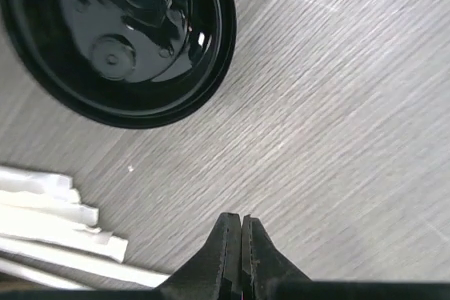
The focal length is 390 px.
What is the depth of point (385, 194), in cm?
21.9
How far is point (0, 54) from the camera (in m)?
0.176
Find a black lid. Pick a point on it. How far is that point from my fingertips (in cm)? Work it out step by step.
Where the fingertips would meet: at (240, 222), depth ≈ 14.9 cm
Black lid: at (120, 19), depth ≈ 16.5 cm
Forward = object depth - fingertip depth = 16.5 - 14.9 = 1.6 cm
Right of the fingertips ≈ -5.1 cm
Down from the fingertips ≈ -8.4 cm
Total distance = √(forward² + right² + down²) = √(1.6² + (-5.1)² + (-8.4)²) = 10.0 cm
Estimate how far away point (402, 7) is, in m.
0.168
